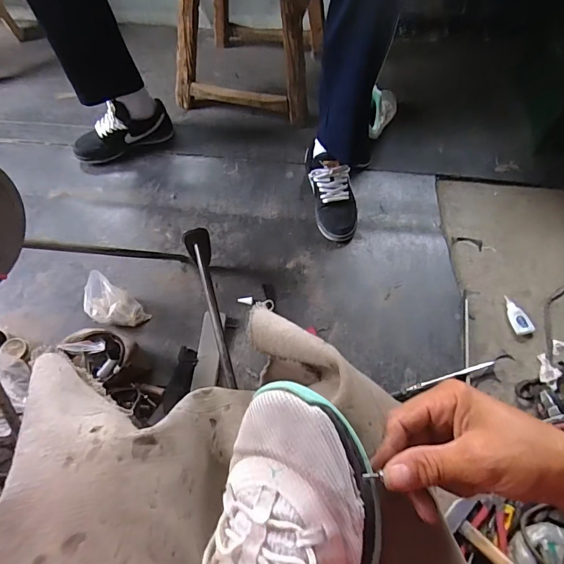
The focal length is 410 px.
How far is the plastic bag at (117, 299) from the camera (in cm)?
82.6
